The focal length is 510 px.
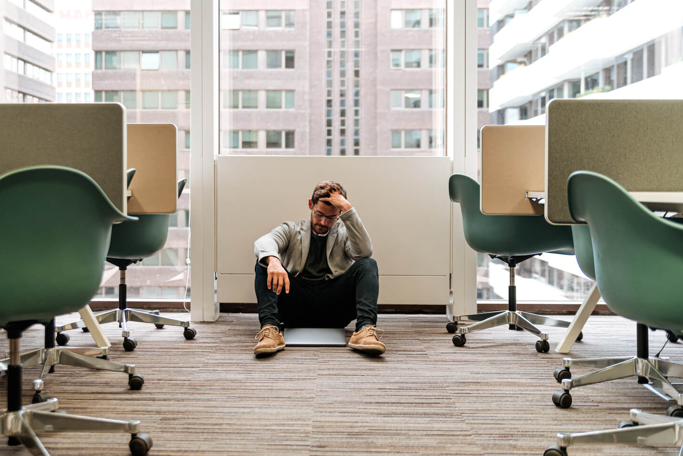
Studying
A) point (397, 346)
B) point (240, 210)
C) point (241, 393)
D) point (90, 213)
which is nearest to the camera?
point (90, 213)

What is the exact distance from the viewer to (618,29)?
3.08m

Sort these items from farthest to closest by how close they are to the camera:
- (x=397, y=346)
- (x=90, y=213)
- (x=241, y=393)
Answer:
(x=397, y=346) → (x=241, y=393) → (x=90, y=213)

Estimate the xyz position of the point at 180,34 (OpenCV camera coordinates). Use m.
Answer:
(-1.00, -1.20, 3.10)

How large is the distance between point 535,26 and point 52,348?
3.12 m

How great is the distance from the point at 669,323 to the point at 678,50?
271 cm

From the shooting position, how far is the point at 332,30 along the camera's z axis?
3.17 m

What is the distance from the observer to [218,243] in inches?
118

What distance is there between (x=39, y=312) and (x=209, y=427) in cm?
63

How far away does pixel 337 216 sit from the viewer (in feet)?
8.41

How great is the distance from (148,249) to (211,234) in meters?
0.52

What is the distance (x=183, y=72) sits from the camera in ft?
10.2

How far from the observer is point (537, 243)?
2521 millimetres

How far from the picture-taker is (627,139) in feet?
5.28

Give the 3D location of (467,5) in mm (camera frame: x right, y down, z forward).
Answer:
(732, -1293, 2945)

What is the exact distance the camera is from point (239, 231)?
2977 millimetres

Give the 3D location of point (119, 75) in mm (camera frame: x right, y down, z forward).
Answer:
(-1401, -963, 3151)

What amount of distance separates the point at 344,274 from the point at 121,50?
2034 millimetres

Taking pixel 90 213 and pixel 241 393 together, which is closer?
pixel 90 213

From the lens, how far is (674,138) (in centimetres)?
163

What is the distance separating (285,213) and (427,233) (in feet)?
2.76

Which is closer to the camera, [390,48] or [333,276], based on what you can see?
[333,276]

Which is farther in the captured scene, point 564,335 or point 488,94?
point 488,94
